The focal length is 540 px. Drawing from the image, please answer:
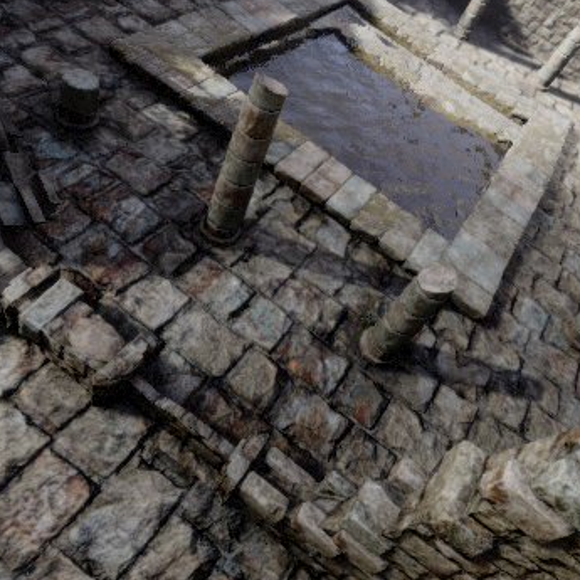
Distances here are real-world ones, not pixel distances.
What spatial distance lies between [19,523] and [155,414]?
171 cm

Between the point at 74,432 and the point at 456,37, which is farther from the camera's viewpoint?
the point at 456,37

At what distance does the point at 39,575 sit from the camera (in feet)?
21.7

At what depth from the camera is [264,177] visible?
35.5 feet

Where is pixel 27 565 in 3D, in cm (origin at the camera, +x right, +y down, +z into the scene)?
(-269, 282, 665)

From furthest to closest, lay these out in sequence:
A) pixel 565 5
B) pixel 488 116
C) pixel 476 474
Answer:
pixel 565 5
pixel 488 116
pixel 476 474

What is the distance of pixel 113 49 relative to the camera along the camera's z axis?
1127 cm

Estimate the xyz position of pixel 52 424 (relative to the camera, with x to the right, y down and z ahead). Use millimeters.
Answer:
(-2843, 1564, 7415)

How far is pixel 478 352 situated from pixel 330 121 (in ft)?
21.8

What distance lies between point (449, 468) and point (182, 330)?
4.69 meters

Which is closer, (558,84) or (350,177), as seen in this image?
(350,177)

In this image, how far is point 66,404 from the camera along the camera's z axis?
758 centimetres

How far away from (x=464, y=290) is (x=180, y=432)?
19.3 feet

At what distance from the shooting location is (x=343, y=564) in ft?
22.2

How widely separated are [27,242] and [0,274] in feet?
2.30

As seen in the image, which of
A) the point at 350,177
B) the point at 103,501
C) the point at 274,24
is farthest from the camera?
the point at 274,24

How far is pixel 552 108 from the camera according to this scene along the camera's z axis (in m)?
16.9

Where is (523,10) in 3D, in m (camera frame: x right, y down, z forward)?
(9.00, -10.75, 18.41)

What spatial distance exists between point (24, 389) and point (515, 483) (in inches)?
237

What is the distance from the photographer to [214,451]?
7.34 m

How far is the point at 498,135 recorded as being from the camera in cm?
1531

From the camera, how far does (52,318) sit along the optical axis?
7374 millimetres

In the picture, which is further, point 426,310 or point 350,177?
point 350,177
